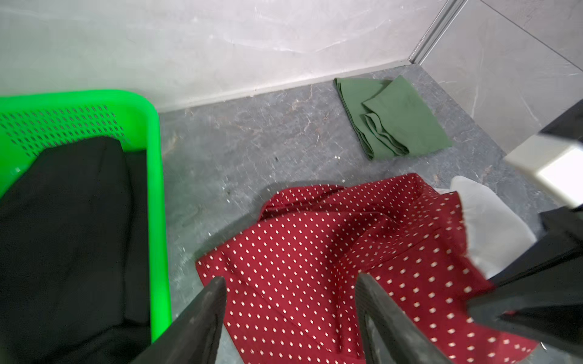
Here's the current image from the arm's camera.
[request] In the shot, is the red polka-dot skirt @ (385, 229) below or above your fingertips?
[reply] above
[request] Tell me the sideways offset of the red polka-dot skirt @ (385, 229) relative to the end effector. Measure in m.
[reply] 0.140m to the right
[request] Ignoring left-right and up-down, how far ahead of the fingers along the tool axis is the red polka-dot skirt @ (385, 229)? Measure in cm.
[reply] 17.1cm
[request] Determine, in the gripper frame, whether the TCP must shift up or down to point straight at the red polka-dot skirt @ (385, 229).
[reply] down
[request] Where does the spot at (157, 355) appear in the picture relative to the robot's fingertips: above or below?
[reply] below
